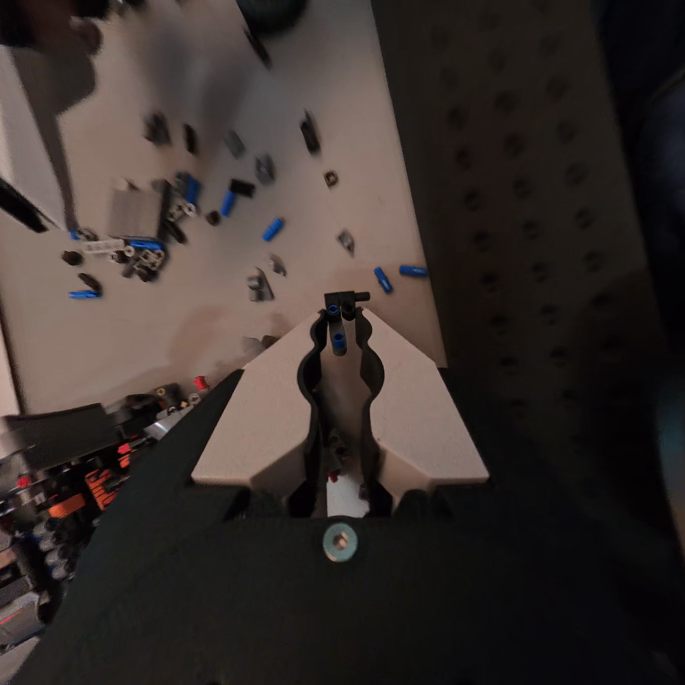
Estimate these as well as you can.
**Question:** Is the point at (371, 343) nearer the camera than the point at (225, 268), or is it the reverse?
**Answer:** the point at (371, 343)

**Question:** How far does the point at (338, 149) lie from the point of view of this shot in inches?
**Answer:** 7.0 inches

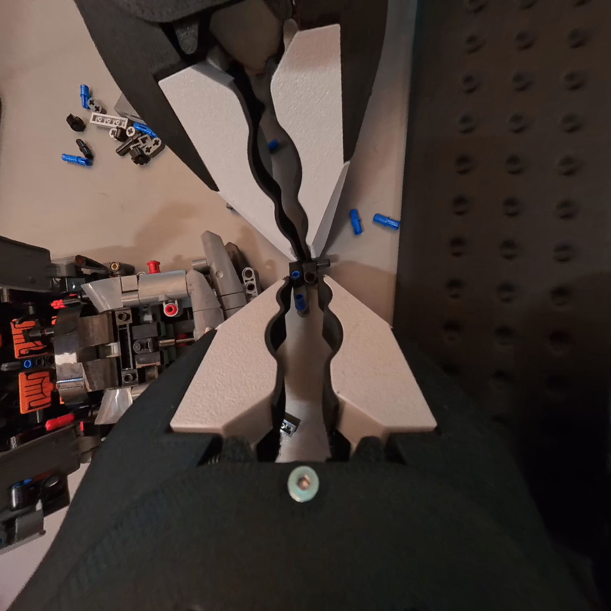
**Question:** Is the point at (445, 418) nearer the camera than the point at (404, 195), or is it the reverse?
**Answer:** the point at (445, 418)

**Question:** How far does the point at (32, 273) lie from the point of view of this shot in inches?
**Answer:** 5.2 inches

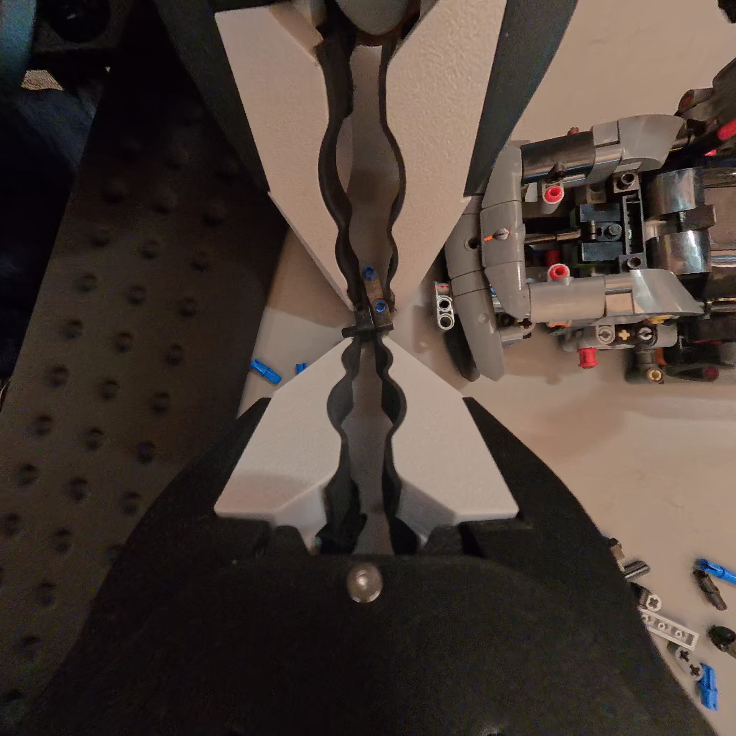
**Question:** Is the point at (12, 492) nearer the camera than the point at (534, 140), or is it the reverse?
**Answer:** the point at (12, 492)

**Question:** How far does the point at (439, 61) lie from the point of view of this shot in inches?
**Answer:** 2.8 inches

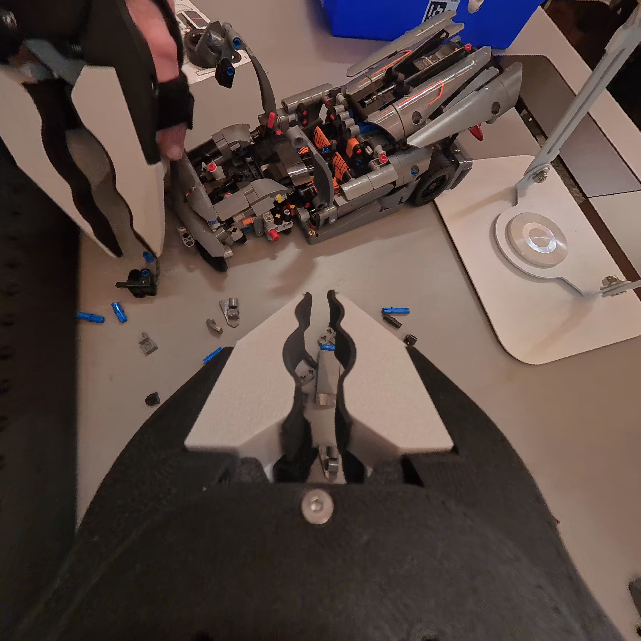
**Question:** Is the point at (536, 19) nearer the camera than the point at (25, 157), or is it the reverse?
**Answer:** the point at (25, 157)

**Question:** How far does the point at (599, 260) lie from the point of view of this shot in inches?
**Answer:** 10.9 inches

